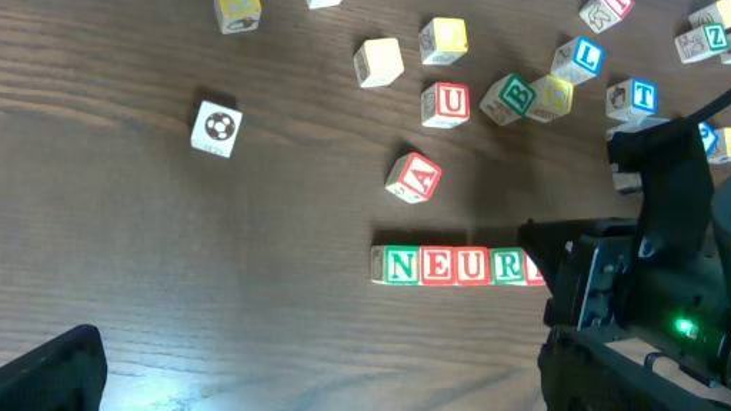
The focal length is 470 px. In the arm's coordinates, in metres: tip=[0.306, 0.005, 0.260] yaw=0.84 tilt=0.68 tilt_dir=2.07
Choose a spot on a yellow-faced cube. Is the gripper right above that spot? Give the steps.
Yellow-faced cube: at (237, 3)
Going straight down, the gripper lands at: (225, 294)
Gap right in the picture ≈ -0.004 m
Gap up in the picture ≈ 0.220 m
Picture right, in the arm's axes = (cos(yaw), sin(yaw)) = (cos(0.84), sin(0.84)) = (0.667, 0.745)
Picture up, in the arm's axes = (-sin(yaw), cos(yaw)) = (-0.745, 0.667)
Move = gap right × picture right + gap up × picture up = -0.004 × (0.667, 0.745) + 0.220 × (-0.745, 0.667) = (-0.167, 0.144) m
Goal = tip + move = (0.306, 0.005) + (-0.167, 0.144) = (0.139, 0.149) m
Distance to move = √((-0.167)² + 0.144²) = 0.221 m
Lined up (within 0.02 m)? 0.221 ≥ 0.02, so no
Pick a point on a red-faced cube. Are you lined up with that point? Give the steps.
Red-faced cube: at (444, 100)
Going straight down, the gripper lands at: (225, 294)
Gap right in the picture ≈ 0.170 m
Gap up in the picture ≈ 0.159 m
Picture right, in the arm's axes = (cos(yaw), sin(yaw)) = (cos(0.84), sin(0.84)) = (0.667, 0.745)
Picture up, in the arm's axes = (-sin(yaw), cos(yaw)) = (-0.745, 0.667)
Move = gap right × picture right + gap up × picture up = 0.170 × (0.667, 0.745) + 0.159 × (-0.745, 0.667) = (-0.005, 0.233) m
Goal = tip + move = (0.306, 0.005) + (-0.005, 0.233) = (0.301, 0.238) m
Distance to move = √((-0.005)² + 0.233²) = 0.233 m
Lined up (within 0.02 m)? 0.233 ≥ 0.02, so no
